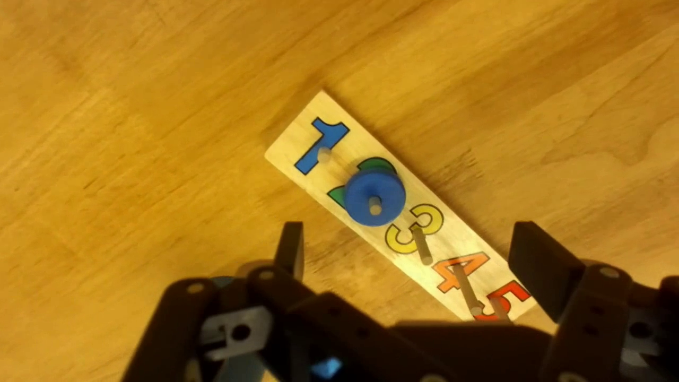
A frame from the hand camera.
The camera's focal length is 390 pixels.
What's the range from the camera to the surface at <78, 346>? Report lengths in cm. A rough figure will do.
Approximately 31 cm.
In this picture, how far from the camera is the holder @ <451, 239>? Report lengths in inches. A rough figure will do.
Approximately 10 in.
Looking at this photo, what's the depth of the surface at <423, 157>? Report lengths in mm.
Approximately 240 mm.
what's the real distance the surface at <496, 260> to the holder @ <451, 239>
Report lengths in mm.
Approximately 38 mm.
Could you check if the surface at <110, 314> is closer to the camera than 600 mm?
Yes.
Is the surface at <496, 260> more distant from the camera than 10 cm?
Yes.
